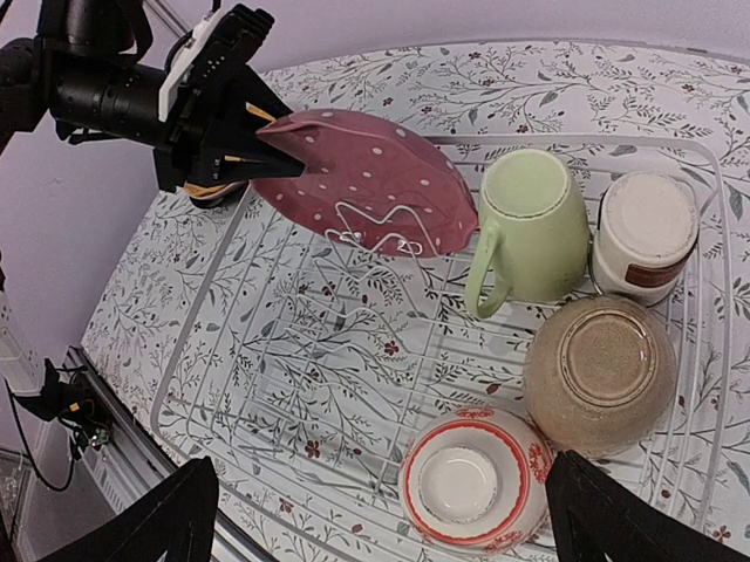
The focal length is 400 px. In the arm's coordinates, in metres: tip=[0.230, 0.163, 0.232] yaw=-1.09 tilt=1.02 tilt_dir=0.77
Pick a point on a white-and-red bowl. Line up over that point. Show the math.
White-and-red bowl: pixel (475, 468)
Where the gripper would land: (487, 476)
Gap right in the picture ≈ -0.008 m
Gap up in the picture ≈ 0.005 m
Picture right, in the arm's axes = (cos(yaw), sin(yaw)) = (cos(-1.09), sin(-1.09)) = (0.462, -0.887)
Picture up, in the arm's axes = (-sin(yaw), cos(yaw)) = (0.887, 0.462)
Move = gap right * picture right + gap up * picture up = -0.008 * (0.462, -0.887) + 0.005 * (0.887, 0.462) = (0.001, 0.009) m
Target = tip + move = (0.230, 0.163) + (0.001, 0.009) = (0.231, 0.172) m
Distance to move = sqrt(0.001^2 + 0.009^2) = 0.009 m
Already lined up (within 0.02 m)? 0.009 < 0.02, so yes
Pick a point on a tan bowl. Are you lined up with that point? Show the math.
Tan bowl: pixel (600, 371)
Where the gripper would land: (487, 476)
Gap right in the picture ≈ 0.073 m
Gap up in the picture ≈ 0.049 m
Picture right, in the arm's axes = (cos(yaw), sin(yaw)) = (cos(-1.09), sin(-1.09)) = (0.462, -0.887)
Picture up, in the arm's axes = (-sin(yaw), cos(yaw)) = (0.887, 0.462)
Move = gap right * picture right + gap up * picture up = 0.073 * (0.462, -0.887) + 0.049 * (0.887, 0.462) = (0.077, -0.042) m
Target = tip + move = (0.230, 0.163) + (0.077, -0.042) = (0.307, 0.121) m
Distance to move = sqrt(0.077^2 + (-0.042)^2) = 0.088 m
Lined up (within 0.02 m)? 0.088 >= 0.02, so no
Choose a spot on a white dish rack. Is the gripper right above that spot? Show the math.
White dish rack: pixel (321, 350)
Where the gripper would land: (487, 476)
Gap right in the picture ≈ -0.170 m
Gap up in the picture ≈ 0.133 m
Picture right, in the arm's axes = (cos(yaw), sin(yaw)) = (cos(-1.09), sin(-1.09)) = (0.462, -0.887)
Picture up, in the arm's axes = (-sin(yaw), cos(yaw)) = (0.887, 0.462)
Move = gap right * picture right + gap up * picture up = -0.170 * (0.462, -0.887) + 0.133 * (0.887, 0.462) = (0.039, 0.212) m
Target = tip + move = (0.230, 0.163) + (0.039, 0.212) = (0.269, 0.375) m
Distance to move = sqrt(0.039^2 + 0.212^2) = 0.216 m
Lined up (within 0.02 m)? 0.216 >= 0.02, so no
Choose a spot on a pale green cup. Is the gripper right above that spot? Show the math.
Pale green cup: pixel (534, 234)
Where the gripper would land: (487, 476)
Gap right in the picture ≈ 0.052 m
Gap up in the picture ≈ 0.130 m
Picture right, in the arm's axes = (cos(yaw), sin(yaw)) = (cos(-1.09), sin(-1.09)) = (0.462, -0.887)
Picture up, in the arm's axes = (-sin(yaw), cos(yaw)) = (0.887, 0.462)
Move = gap right * picture right + gap up * picture up = 0.052 * (0.462, -0.887) + 0.130 * (0.887, 0.462) = (0.139, 0.014) m
Target = tip + move = (0.230, 0.163) + (0.139, 0.014) = (0.369, 0.177) m
Distance to move = sqrt(0.139^2 + 0.014^2) = 0.140 m
Lined up (within 0.02 m)? 0.140 >= 0.02, so no
